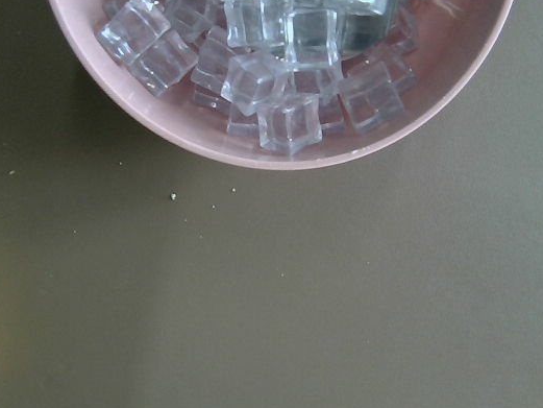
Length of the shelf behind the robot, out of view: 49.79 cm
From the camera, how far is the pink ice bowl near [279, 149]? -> 0.219 metres
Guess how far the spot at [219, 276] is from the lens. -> 0.303 metres
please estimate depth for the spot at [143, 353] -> 0.306 metres
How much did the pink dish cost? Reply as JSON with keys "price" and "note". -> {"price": null, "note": "can't tell the price from the photo"}
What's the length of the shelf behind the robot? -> The shelf behind the robot is 49.79 cm long.
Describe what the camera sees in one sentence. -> A pink bowl holding clear, ice-like cubes sits at the top of a plain grey-brown surface with a few crumbs on it.
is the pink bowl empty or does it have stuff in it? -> Has stuff in it
